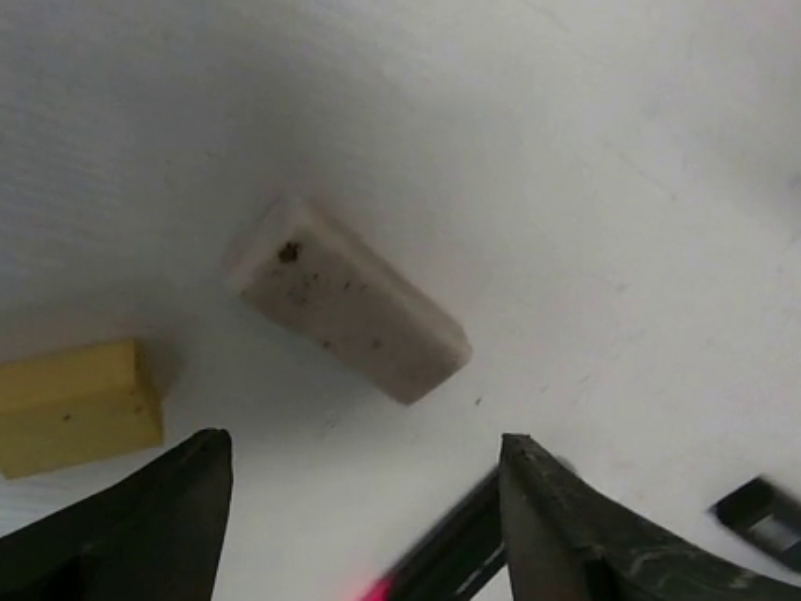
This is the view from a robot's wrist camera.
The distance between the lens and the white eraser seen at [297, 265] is thirteen centimetres.
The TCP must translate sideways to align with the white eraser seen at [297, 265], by one centimetre left.
